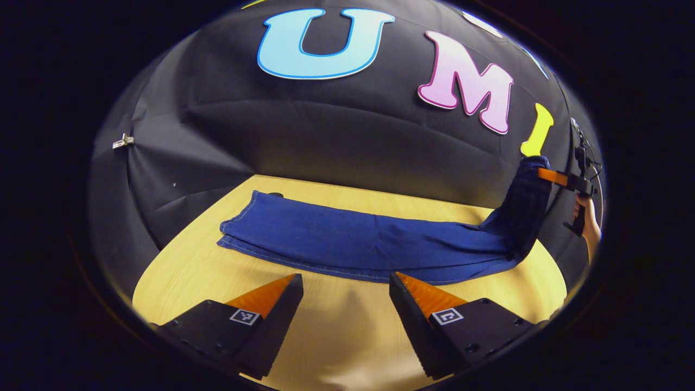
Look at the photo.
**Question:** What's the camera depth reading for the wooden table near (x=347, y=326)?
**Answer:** 7.3 inches

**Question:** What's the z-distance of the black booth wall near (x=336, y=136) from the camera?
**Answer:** 16.8 inches

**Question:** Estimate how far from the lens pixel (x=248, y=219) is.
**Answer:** 13.7 inches

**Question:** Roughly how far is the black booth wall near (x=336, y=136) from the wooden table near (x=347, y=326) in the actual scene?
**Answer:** 18.2 inches

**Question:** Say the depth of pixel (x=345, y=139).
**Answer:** 17.0 inches

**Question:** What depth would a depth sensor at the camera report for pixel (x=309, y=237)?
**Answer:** 13.4 inches

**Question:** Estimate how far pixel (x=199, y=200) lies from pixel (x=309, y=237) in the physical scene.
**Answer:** 19.9 inches

